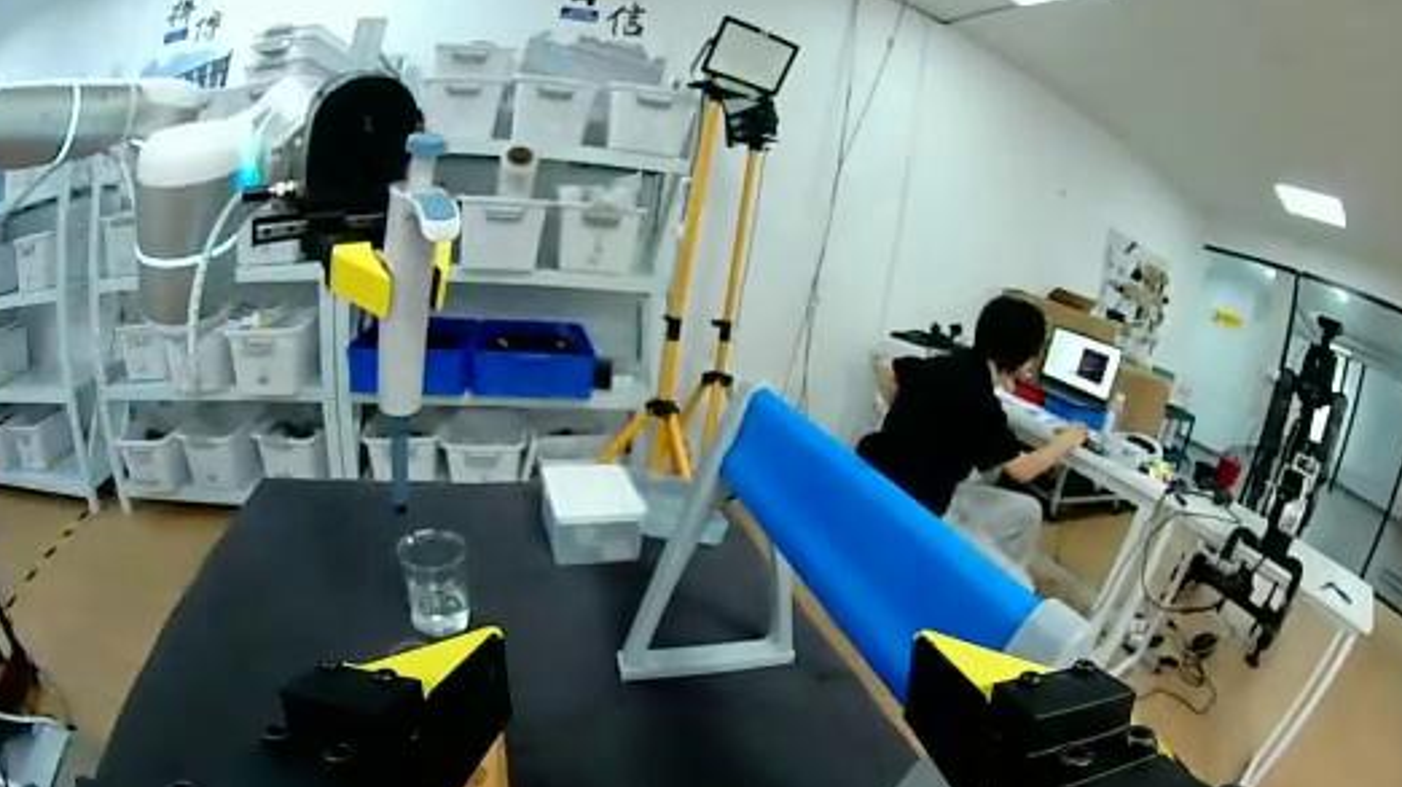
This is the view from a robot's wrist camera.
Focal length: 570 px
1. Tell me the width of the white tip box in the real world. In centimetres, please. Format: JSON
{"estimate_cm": 11.6}
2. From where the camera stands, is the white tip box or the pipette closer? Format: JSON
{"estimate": "pipette"}
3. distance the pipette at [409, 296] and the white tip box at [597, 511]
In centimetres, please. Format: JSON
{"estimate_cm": 41.6}
